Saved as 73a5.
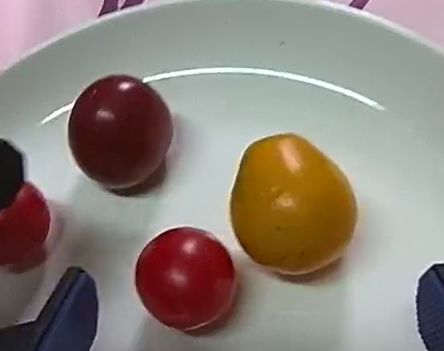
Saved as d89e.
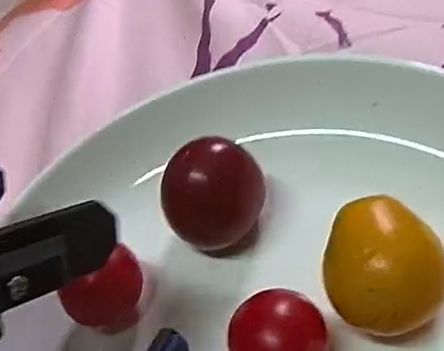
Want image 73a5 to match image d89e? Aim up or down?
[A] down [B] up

[B]

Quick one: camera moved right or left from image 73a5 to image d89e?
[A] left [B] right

[A]

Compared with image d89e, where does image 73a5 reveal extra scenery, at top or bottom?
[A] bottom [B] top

[A]

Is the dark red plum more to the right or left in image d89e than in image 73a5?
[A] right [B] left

[A]

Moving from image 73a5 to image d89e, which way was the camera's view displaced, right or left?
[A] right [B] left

[B]

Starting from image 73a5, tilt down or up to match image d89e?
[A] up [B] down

[A]

